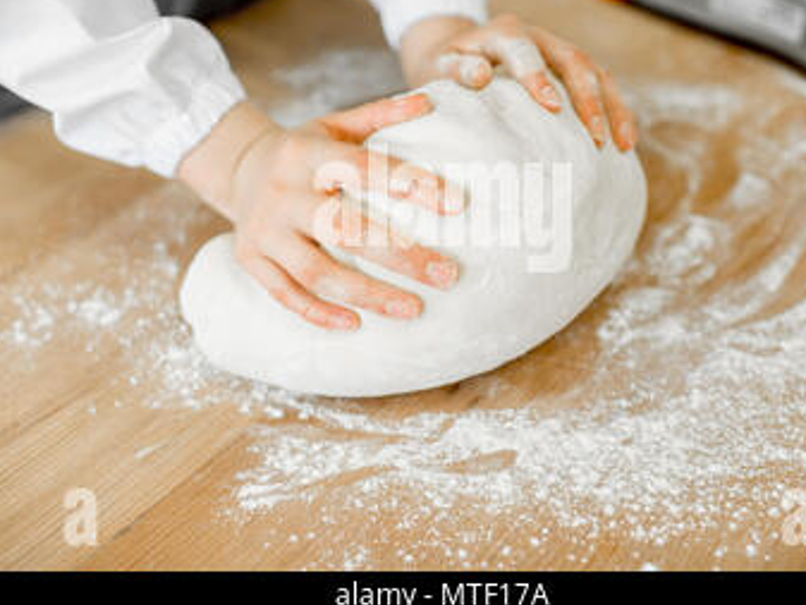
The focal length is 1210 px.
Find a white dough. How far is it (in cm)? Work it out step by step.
Pixel: (489, 264)
Endpoints: (226, 369), (632, 159)
Size in the image = √((632 − 226)² + (369 − 159)²) = 457 px
Real size ≈ 30.0 cm
Depth = focal length × real size / size in the image = 1210 × 30.0 / 457 = 79.4 cm
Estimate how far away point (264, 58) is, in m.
1.14
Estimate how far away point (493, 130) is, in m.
0.80
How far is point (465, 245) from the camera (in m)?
0.78
